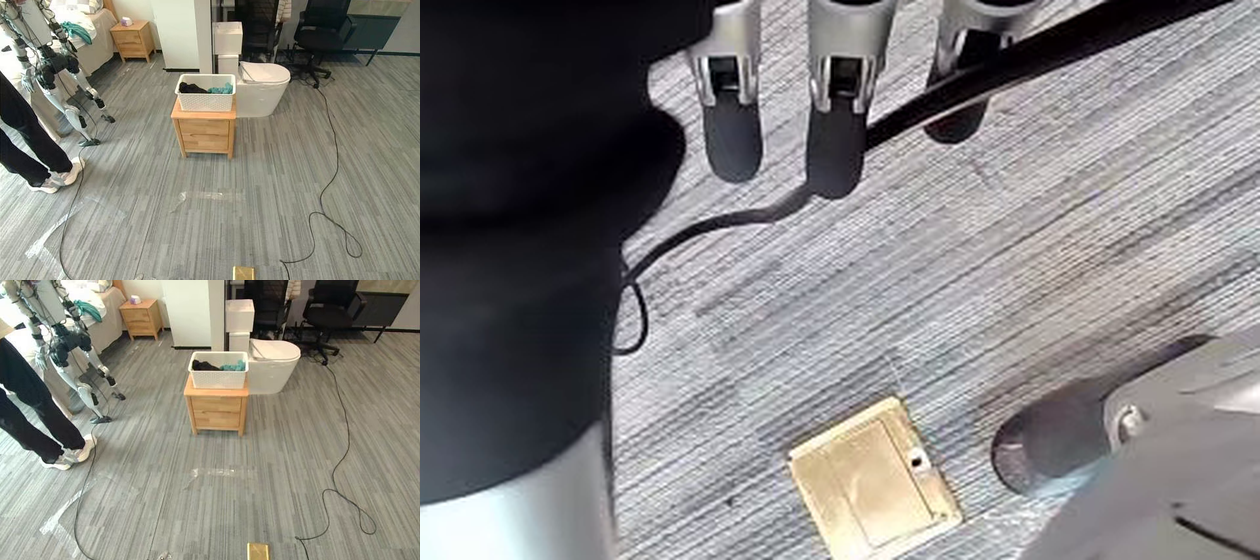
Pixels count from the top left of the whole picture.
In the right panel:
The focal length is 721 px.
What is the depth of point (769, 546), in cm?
60.8
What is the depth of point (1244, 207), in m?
0.540
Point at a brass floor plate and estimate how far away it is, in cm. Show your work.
Pixel: (876, 486)
Opposite edges: (838, 423), (906, 552)
Size in pixels = √((906 − 838)² + (552 − 423)²) = 146 px
True size ≈ 11.3 cm
Distance = focal length × true size ÷ size in pixels = 721 × 11.3 ÷ 146 = 55.8 cm
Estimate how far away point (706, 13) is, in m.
0.065
